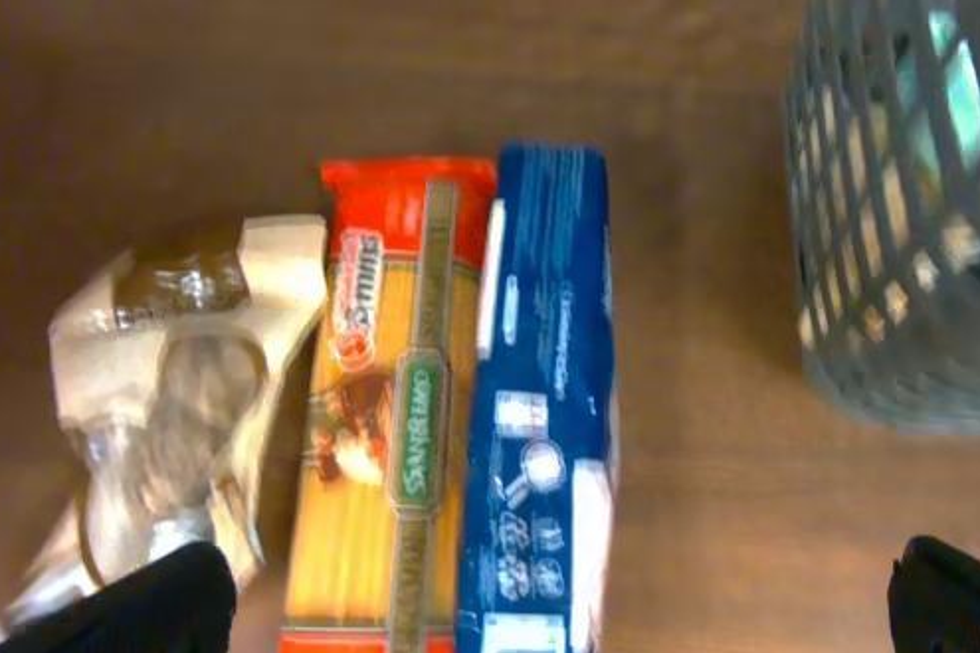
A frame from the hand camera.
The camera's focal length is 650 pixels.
If the gripper moved sideways into the orange spaghetti packet located at <392, 430>, which side of the gripper, left or right, would trail behind the contact, as the camera sees it?
right
When the beige bag located at <165, 380> is dragged toward the photo's centre, which side of it trails, left or right?
left
If the orange spaghetti packet located at <392, 430> tows the blue packet located at <541, 430> behind it, which way is the pair heading in the image, left or right?
left
Say the beige bag located at <165, 380> is blown rightward. Does it drift toward the edge or the middle of the image?
the middle
